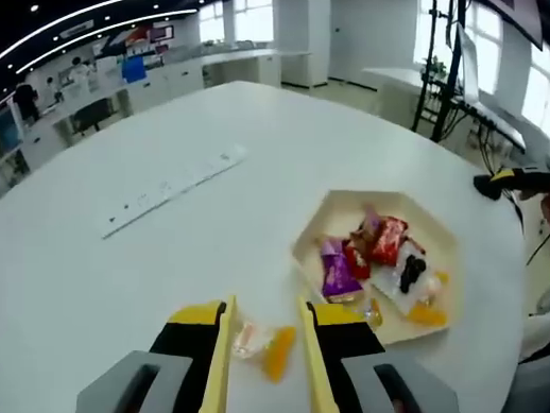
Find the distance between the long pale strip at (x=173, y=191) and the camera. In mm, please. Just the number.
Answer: 337
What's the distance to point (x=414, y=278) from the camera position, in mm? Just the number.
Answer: 195
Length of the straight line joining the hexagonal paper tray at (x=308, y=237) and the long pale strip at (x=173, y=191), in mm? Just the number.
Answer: 229
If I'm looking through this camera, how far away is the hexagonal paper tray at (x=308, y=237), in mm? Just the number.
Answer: 243
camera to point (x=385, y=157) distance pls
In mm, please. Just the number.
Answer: 422
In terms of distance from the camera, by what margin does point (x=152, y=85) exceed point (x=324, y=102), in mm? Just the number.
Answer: 955
